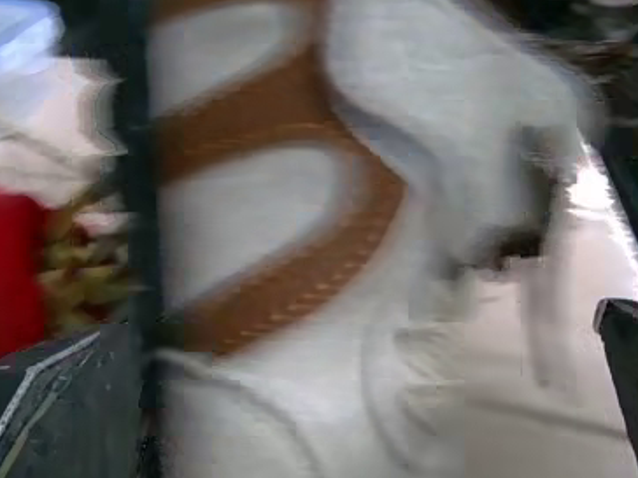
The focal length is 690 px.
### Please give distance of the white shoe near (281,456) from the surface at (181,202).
40 millimeters

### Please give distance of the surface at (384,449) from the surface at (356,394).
10 millimeters

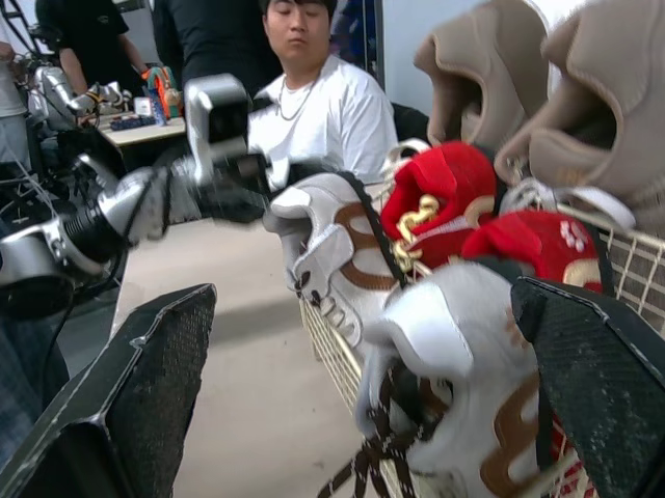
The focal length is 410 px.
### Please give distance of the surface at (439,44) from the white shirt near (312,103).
685 millimeters

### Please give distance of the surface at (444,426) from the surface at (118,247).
347 millimeters

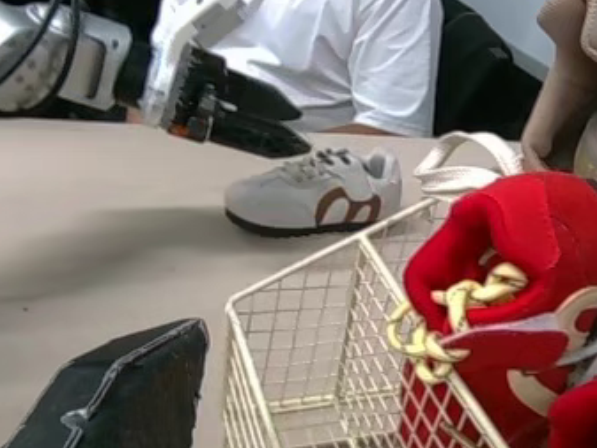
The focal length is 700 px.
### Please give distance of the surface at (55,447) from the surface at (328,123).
916 millimeters

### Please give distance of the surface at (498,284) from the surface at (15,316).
341 millimeters

